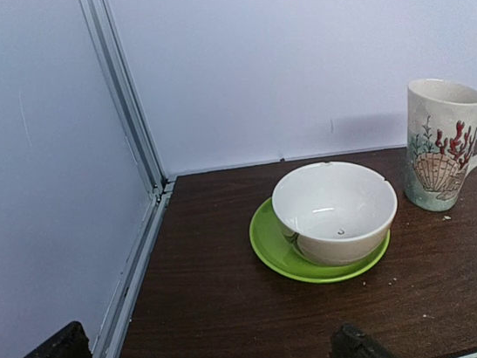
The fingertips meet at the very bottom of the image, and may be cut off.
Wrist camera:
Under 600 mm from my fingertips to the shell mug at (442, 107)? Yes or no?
yes
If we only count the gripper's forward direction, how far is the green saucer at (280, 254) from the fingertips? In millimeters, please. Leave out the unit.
170
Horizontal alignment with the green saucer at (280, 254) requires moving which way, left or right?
right
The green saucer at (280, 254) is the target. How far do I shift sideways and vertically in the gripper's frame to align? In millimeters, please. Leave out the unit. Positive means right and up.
(71, -88)
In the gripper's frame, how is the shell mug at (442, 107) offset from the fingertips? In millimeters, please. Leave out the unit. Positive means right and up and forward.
(224, 72, 166)
